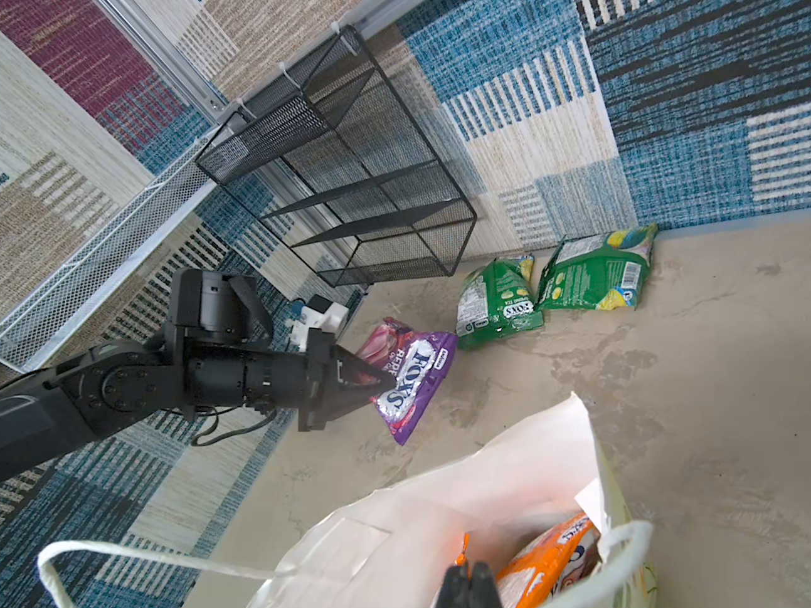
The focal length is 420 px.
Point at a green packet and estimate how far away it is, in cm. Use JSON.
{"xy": [596, 273], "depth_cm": 56.0}
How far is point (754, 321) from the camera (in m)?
0.445
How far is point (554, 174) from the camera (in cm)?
62.3
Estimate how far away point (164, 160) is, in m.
0.725
